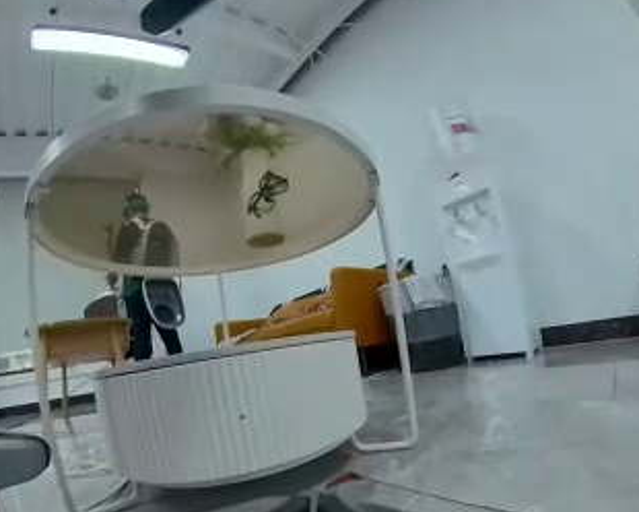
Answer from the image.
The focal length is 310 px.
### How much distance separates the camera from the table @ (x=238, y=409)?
About 11.3 in.

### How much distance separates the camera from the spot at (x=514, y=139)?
About 59.1 in.

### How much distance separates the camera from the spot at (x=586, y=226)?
About 46.9 in.

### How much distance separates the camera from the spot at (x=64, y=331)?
About 40.8 in.

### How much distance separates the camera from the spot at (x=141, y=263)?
About 25.2 in.

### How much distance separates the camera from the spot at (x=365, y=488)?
About 11.6 in.

